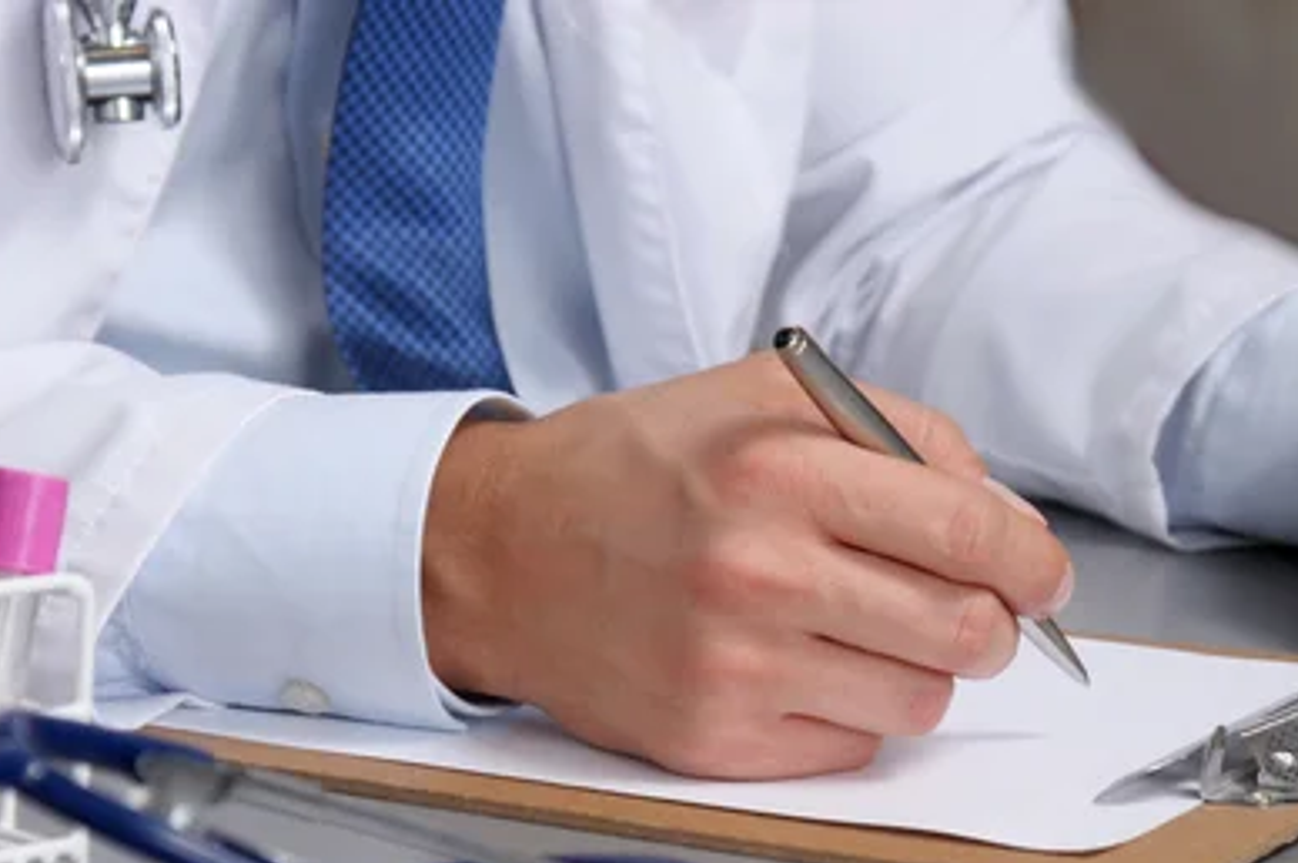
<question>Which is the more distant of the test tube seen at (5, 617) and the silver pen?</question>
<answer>The silver pen.</answer>
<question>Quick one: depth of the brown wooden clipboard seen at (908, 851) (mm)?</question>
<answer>Approx. 879 mm.</answer>
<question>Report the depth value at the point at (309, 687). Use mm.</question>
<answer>Approx. 987 mm.</answer>
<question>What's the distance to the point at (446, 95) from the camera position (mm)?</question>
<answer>Approx. 1121 mm.</answer>
